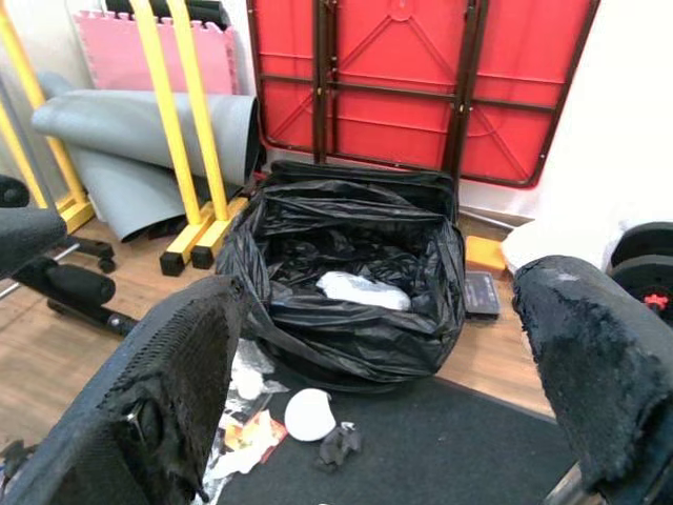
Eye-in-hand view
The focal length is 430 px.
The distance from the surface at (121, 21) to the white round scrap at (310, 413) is 125.5 centimetres.
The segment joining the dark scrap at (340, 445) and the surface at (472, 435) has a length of 25.8 centimetres.
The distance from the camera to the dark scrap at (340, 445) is 77.4 centimetres.
